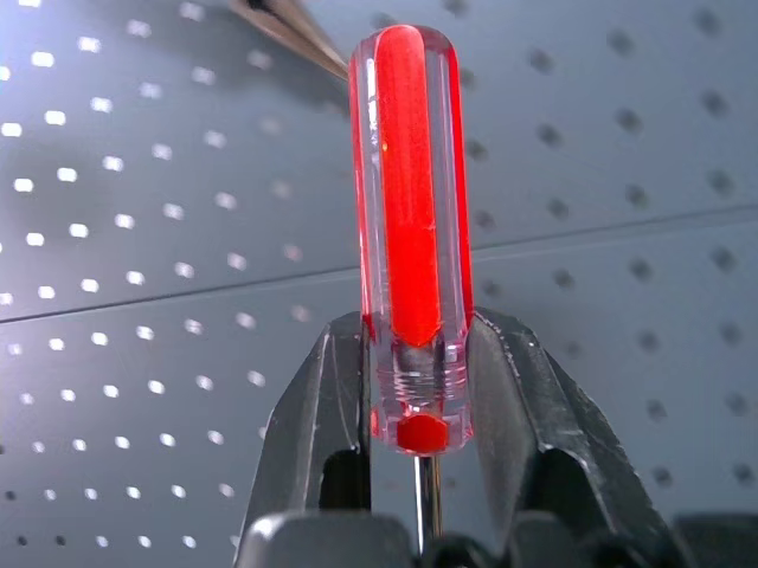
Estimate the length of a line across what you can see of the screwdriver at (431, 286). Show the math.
Actual span ≈ 2.3 cm
Endpoints: (361, 290), (470, 284)
Span in the image = √((470 - 361)² + (290 - 284)²) = 109 px
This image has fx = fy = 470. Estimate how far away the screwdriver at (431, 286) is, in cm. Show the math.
Distance = focal length × actual span / span in the image = 470 × 2.3 / 109 = 9.9 cm
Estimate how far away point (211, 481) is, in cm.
18.7
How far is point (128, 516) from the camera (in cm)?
19.8
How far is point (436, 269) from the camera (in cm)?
9.5
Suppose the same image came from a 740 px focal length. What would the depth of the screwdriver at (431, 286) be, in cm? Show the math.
Distance = focal length × actual span / span in the image = 740 × 2.3 / 109 = 15.6 cm
